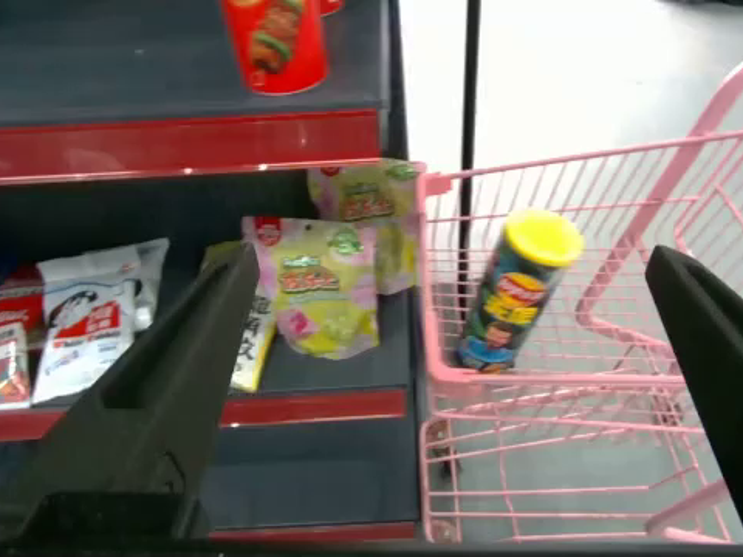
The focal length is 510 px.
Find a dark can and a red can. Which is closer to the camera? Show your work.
Dark can: pixel (539, 248), depth ~ 43.0 cm
Red can: pixel (277, 31), depth ~ 35.1 cm
Depths: 35.1 < 43.0
Answer: red can
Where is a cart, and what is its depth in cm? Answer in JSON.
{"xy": [565, 457], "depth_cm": 110.9}
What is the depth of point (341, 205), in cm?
73.0
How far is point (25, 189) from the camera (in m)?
0.774
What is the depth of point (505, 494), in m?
0.979
